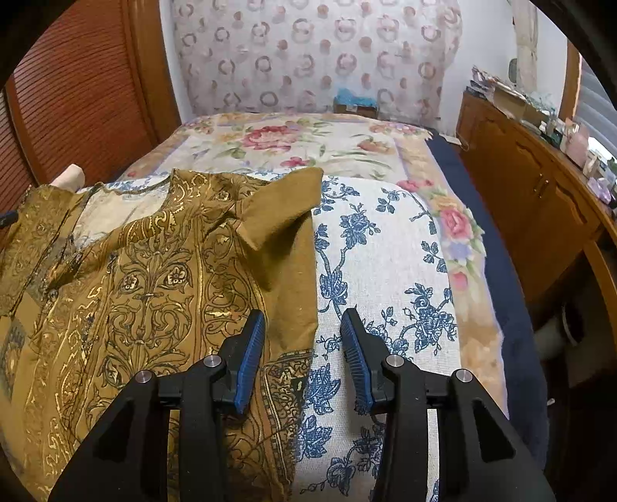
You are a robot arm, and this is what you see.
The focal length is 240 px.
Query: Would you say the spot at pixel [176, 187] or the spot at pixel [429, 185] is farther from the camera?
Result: The spot at pixel [429, 185]
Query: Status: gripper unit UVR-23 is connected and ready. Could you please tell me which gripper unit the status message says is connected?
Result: UVR-23
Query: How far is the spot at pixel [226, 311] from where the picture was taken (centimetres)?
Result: About 12.6 centimeters
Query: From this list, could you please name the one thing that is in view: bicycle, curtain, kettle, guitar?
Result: Curtain
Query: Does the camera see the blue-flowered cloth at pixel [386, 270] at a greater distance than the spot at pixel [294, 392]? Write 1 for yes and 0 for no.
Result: 1
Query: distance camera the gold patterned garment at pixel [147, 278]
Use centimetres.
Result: About 14.1 centimeters
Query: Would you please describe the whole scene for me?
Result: A bed in a room is covered with floral fabrics, with an ornate gold-brown cloth and a white cloth with blue flowers lying on top. Two black gripper fingers with blue inner pads reach in from the bottom edge. Wooden furniture stands on both sides, and a pale patterned curtain hangs at the back.
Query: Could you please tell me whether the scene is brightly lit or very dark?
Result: Brightly lit
